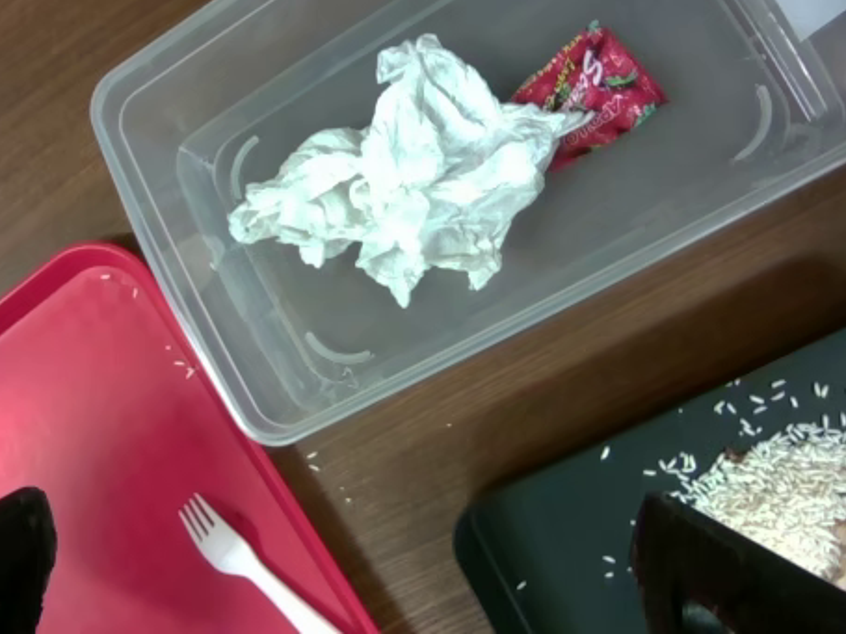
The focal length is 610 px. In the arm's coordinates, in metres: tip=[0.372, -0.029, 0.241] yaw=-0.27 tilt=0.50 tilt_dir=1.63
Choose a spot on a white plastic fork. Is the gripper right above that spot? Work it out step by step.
White plastic fork: pixel (225, 549)
Going straight down, the gripper lands at: (422, 379)
Offset right in the picture: about -0.114 m
Offset up in the picture: about -0.102 m
Picture right, in the arm's axes = (cos(yaw), sin(yaw)) = (cos(-0.27), sin(-0.27)) = (0.964, -0.267)
Picture up, in the arm's axes = (-sin(yaw), cos(yaw)) = (0.267, 0.964)
Move = offset right * picture right + offset up * picture up = -0.114 * (0.964, -0.267) + (-0.102) * (0.267, 0.964) = (-0.137, -0.068) m
Target = tip + move = (0.372, -0.029) + (-0.137, -0.068) = (0.235, -0.097) m
Distance to move = sqrt((-0.137)^2 + (-0.068)^2) = 0.153 m
Lined up (within 0.02 m)? 0.153 >= 0.02, so no
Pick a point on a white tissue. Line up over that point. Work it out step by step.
White tissue: pixel (415, 184)
Going straight down, the gripper lands at: (422, 379)
Offset right in the picture: about -0.001 m
Offset up in the picture: about 0.101 m
Picture right, in the arm's axes = (cos(yaw), sin(yaw)) = (cos(-0.27), sin(-0.27)) = (0.964, -0.267)
Picture up, in the arm's axes = (-sin(yaw), cos(yaw)) = (0.267, 0.964)
Move = offset right * picture right + offset up * picture up = -0.001 * (0.964, -0.267) + 0.101 * (0.267, 0.964) = (0.026, 0.098) m
Target = tip + move = (0.372, -0.029) + (0.026, 0.098) = (0.398, 0.069) m
Distance to move = sqrt(0.026^2 + 0.098^2) = 0.101 m
Lined up already (within 0.02 m)? 0.101 >= 0.02, so no
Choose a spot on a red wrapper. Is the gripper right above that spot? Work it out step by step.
Red wrapper: pixel (594, 79)
Going straight down, the gripper lands at: (422, 379)
Offset right in the picture: about 0.088 m
Offset up in the picture: about 0.157 m
Picture right, in the arm's axes = (cos(yaw), sin(yaw)) = (cos(-0.27), sin(-0.27)) = (0.964, -0.267)
Picture up, in the arm's axes = (-sin(yaw), cos(yaw)) = (0.267, 0.964)
Move = offset right * picture right + offset up * picture up = 0.088 * (0.964, -0.267) + 0.157 * (0.267, 0.964) = (0.127, 0.128) m
Target = tip + move = (0.372, -0.029) + (0.127, 0.128) = (0.499, 0.099) m
Distance to move = sqrt(0.127^2 + 0.128^2) = 0.180 m
Lined up (within 0.02 m)? 0.180 >= 0.02, so no
